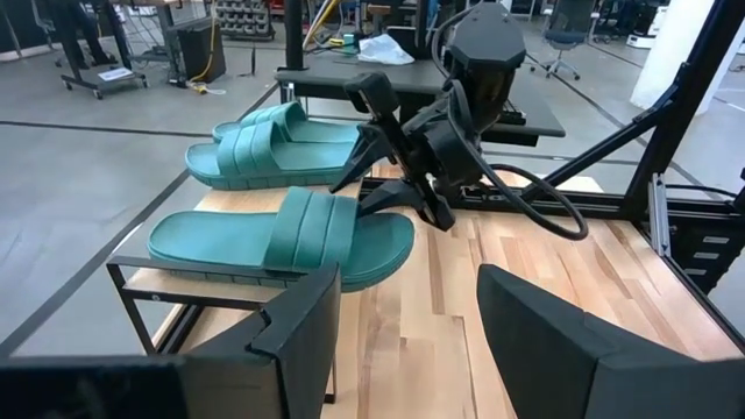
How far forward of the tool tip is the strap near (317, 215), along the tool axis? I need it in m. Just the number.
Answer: 0.232
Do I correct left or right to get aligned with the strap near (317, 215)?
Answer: left
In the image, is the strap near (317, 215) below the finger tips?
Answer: no
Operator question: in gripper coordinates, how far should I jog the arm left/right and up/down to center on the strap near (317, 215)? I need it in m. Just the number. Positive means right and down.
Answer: [-0.065, 0.067]
